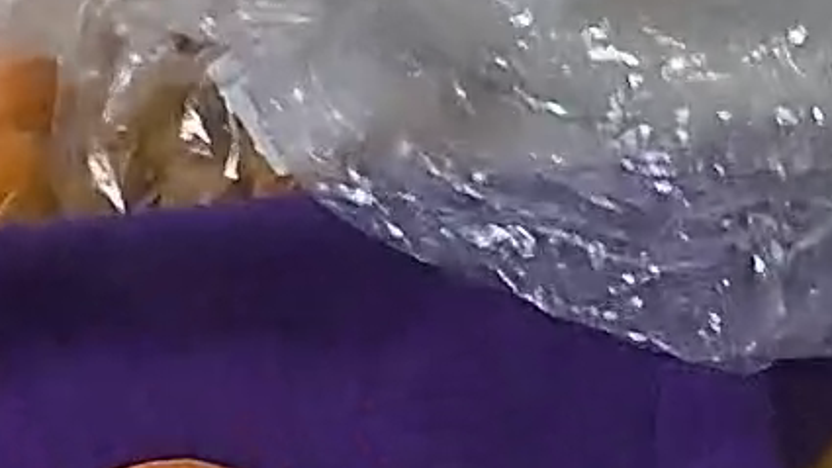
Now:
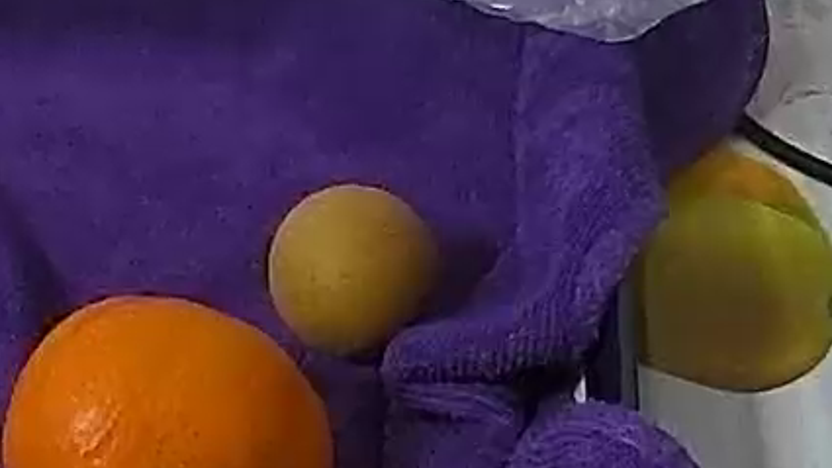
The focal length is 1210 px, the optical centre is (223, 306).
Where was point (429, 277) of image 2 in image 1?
out of view
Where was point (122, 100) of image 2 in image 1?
[257, 413]
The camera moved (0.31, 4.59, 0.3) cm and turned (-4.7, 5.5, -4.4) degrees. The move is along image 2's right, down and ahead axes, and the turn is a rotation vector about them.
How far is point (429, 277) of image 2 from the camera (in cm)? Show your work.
Same point in image 1: out of view, so can't triangulate
Depth by eye ≈ 18.6 cm
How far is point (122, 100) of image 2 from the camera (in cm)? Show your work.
Same point in image 1: (257, 413)
Lens distortion: small
With the camera's turn undone = (257, 413) rotated by (4.7, -5.5, 4.4) degrees = (136, 311)
Shift in y = 311 - 100 = 211 px
Pixels from centre = 311 - 306 = 5 px
Depth = (focal length × move down - pixels from centre × move ahead) / shift = (1210 × 4.59 - 5 × 0.3) / 211 = (5553.9 - 1.5) / 211 = 5552.4 / 211 = 26.3 cm
